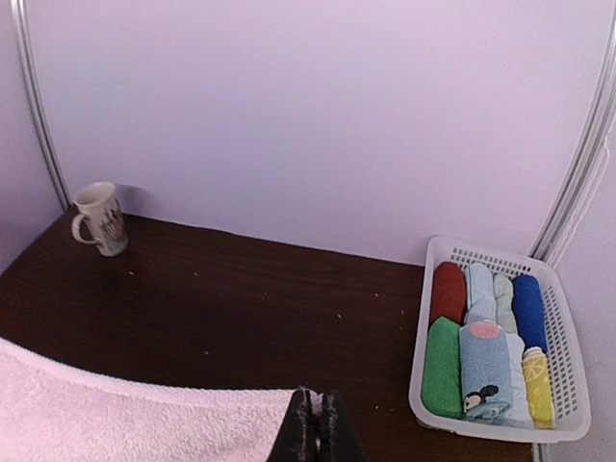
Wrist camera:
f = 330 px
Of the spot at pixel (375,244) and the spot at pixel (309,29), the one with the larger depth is the spot at pixel (375,244).
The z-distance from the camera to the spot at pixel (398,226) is 24 in.
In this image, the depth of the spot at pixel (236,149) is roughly 23 in.
